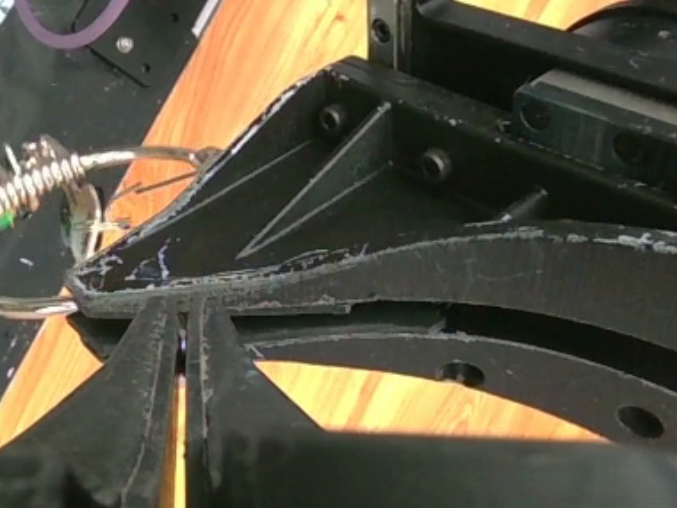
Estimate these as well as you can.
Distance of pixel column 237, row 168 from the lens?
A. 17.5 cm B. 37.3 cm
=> A. 17.5 cm
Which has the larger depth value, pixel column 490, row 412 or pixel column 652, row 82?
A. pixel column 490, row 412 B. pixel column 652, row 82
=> A. pixel column 490, row 412
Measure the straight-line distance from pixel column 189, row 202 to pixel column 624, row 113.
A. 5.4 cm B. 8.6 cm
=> B. 8.6 cm
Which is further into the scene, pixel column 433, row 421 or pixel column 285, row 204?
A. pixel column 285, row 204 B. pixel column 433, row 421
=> B. pixel column 433, row 421
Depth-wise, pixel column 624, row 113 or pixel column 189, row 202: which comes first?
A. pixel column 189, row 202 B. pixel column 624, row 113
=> B. pixel column 624, row 113
